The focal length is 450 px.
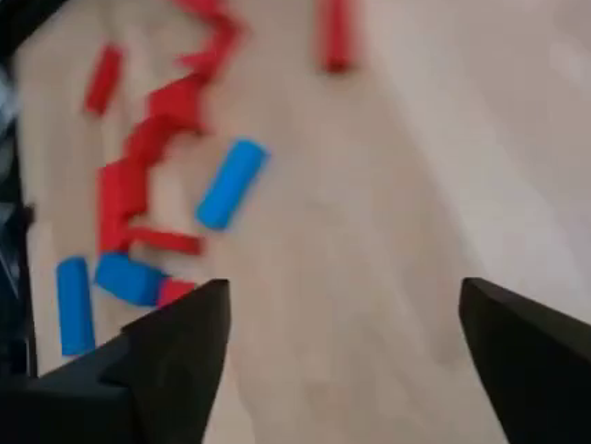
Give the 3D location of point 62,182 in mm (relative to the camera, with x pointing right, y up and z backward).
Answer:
(-254, 43, -489)

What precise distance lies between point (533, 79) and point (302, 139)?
16.3 cm

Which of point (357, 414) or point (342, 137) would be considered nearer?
point (357, 414)

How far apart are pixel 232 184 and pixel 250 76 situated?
10.3 cm

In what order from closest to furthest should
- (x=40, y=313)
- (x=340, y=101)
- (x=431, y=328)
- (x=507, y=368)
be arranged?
(x=507, y=368) < (x=431, y=328) < (x=340, y=101) < (x=40, y=313)

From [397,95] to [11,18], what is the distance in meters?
0.568

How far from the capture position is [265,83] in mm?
376

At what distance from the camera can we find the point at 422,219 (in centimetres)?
28.5

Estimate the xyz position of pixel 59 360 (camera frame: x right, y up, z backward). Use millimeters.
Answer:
(-225, -132, -428)

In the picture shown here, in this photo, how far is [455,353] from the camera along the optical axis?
259 millimetres

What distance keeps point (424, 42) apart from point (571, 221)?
0.157 meters

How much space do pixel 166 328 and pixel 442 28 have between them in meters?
0.305

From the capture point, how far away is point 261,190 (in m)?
0.353

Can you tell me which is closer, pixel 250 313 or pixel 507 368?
pixel 507 368

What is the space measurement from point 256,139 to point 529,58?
0.205 metres

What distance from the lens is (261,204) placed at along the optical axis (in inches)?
13.78

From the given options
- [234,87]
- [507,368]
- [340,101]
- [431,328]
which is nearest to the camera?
[507,368]

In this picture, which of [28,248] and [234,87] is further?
[28,248]

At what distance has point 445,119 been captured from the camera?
29.2 centimetres

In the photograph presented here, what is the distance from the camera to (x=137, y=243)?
1.345ft

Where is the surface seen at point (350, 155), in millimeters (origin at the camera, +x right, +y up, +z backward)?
(40, 48, -321)

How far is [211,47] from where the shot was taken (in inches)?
15.88

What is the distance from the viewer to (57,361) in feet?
1.409
